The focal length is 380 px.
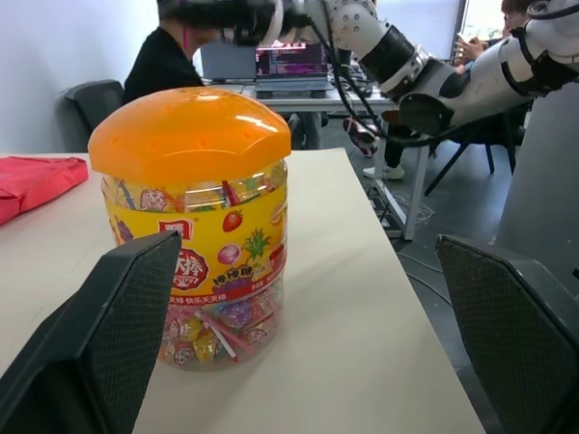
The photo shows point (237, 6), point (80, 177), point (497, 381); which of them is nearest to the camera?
point (497, 381)

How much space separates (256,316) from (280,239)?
6.3 cm

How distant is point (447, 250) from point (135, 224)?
7.30 inches

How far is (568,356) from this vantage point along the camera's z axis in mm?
57

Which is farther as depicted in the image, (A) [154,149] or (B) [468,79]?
(B) [468,79]

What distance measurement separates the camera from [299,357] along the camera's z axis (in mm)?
324

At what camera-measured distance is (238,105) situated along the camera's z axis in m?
0.237

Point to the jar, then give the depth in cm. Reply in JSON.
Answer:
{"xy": [189, 236], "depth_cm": 22.7}

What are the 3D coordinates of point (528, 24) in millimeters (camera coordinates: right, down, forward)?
(215, -174, 341)

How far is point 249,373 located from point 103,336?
0.270 m

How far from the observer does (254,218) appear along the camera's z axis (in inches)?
9.48

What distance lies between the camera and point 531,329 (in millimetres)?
65

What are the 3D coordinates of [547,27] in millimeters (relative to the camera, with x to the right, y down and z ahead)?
(218, -161, 320)

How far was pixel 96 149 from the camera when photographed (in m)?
0.224

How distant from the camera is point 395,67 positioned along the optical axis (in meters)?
0.414

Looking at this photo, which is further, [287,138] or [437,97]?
[437,97]

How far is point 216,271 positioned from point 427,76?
0.322 meters

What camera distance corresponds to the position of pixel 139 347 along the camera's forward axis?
72 millimetres
